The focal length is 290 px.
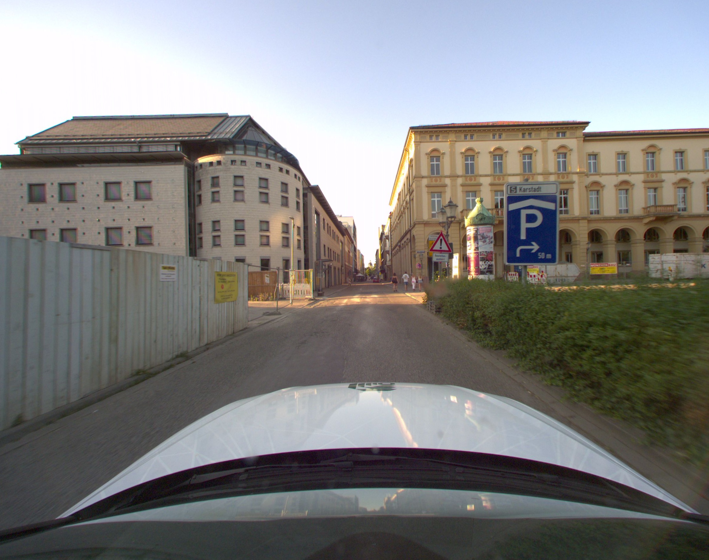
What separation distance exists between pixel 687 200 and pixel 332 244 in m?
44.9

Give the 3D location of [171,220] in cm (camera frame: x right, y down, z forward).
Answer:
(-1458, -472, 2350)

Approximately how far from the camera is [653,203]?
30505mm

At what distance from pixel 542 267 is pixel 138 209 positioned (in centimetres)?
3511

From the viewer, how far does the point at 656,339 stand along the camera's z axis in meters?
2.17

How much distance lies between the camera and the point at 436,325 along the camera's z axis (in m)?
8.47

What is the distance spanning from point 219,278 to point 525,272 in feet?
93.6

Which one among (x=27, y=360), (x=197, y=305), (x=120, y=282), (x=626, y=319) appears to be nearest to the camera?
(x=626, y=319)

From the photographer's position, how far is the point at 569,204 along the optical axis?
30.4 m

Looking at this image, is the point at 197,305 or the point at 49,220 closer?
the point at 197,305

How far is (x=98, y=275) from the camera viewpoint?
13.6 feet

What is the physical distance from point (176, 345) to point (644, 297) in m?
7.06

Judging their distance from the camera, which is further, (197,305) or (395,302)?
(395,302)

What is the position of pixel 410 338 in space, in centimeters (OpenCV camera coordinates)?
(134, 137, 675)

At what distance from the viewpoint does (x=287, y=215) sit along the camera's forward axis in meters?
25.9

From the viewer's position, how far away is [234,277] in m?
8.24

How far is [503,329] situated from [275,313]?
9454 millimetres

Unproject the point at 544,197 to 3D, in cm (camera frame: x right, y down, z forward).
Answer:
(371, -158, 534)

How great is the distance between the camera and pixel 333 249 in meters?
48.5

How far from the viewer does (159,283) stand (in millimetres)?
5324

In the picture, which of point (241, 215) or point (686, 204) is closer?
point (241, 215)

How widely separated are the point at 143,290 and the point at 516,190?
7.00 meters

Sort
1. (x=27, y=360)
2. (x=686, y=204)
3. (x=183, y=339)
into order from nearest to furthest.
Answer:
(x=27, y=360) < (x=183, y=339) < (x=686, y=204)
